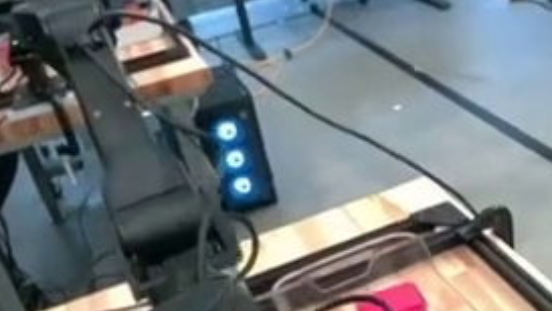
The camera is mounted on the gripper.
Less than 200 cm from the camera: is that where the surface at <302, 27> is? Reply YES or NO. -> NO
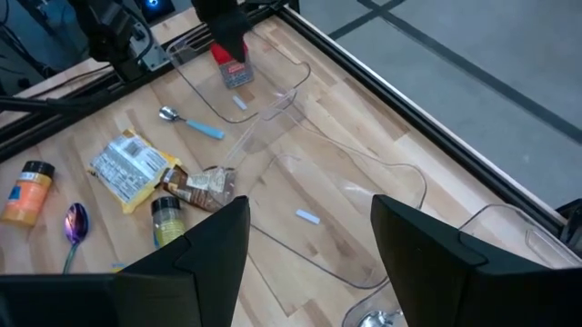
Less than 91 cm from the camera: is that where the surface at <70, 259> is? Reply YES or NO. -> YES
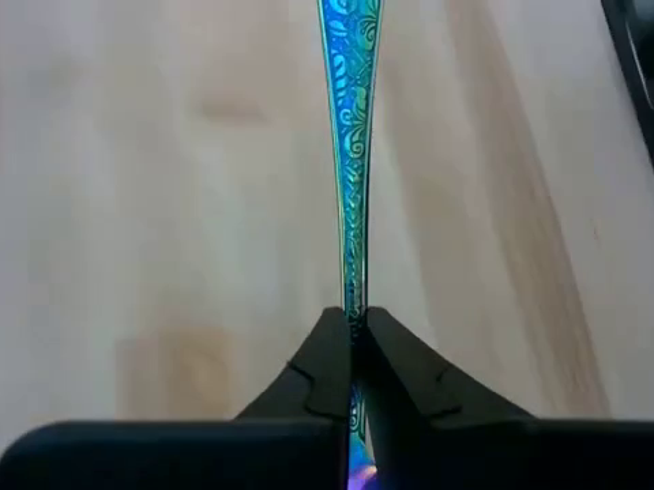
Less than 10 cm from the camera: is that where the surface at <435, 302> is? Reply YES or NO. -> NO
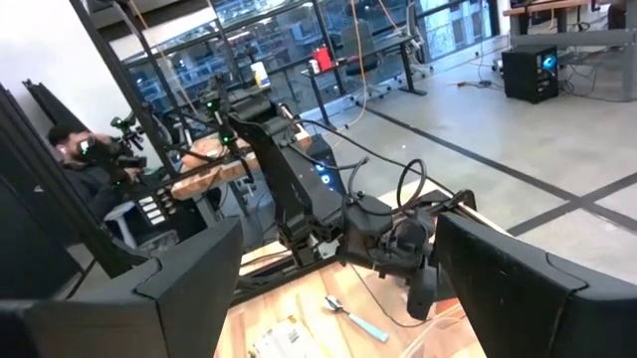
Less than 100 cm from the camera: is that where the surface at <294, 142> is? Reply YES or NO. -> YES
